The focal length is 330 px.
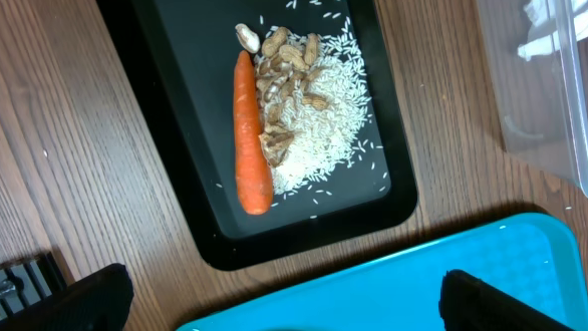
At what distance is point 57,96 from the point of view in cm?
28.1

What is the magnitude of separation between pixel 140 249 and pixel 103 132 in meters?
0.117

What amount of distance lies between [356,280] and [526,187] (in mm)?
181

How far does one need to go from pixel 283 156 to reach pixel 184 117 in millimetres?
95

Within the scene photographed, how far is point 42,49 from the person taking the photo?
0.891ft

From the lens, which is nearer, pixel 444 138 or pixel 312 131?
pixel 312 131

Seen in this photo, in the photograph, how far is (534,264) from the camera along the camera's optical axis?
32.2cm

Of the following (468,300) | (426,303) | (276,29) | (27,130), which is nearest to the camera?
(468,300)

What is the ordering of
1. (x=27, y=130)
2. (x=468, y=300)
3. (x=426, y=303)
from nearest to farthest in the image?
1. (x=468, y=300)
2. (x=27, y=130)
3. (x=426, y=303)

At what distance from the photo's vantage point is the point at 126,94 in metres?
0.281

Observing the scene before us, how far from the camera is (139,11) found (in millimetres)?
263

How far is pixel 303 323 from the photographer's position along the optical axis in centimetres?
33.4

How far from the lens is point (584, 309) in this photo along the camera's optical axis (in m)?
0.320

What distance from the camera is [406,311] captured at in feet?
1.091

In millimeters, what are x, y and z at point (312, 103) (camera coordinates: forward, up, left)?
(264, 50, -15)

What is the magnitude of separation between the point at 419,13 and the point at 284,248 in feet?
0.748

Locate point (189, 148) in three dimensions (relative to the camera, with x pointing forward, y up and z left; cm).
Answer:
(29.0, 1.5, 9.4)

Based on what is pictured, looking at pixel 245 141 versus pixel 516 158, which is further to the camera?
pixel 516 158

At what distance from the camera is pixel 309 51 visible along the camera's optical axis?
26.2 cm

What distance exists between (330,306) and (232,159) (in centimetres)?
17.8

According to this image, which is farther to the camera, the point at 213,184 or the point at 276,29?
the point at 213,184

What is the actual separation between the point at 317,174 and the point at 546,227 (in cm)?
22.1

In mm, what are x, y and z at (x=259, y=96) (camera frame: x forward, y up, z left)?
(266, 56, 28)
